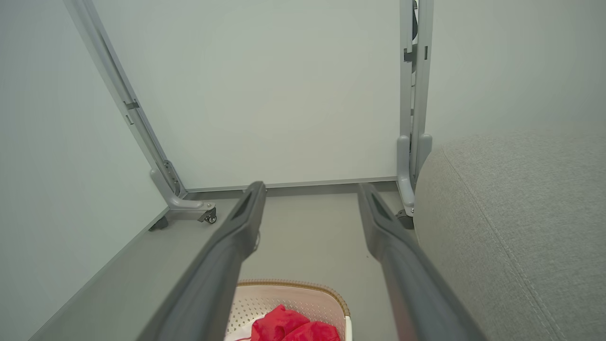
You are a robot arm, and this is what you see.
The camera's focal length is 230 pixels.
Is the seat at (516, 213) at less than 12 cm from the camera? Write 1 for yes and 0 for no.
0

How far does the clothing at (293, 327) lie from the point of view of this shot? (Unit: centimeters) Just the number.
46.2

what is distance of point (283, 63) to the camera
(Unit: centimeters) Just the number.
72.7

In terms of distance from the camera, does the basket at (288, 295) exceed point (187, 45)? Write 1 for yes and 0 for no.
0

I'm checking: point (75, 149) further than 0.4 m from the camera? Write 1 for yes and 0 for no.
1

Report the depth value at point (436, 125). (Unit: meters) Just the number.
0.729

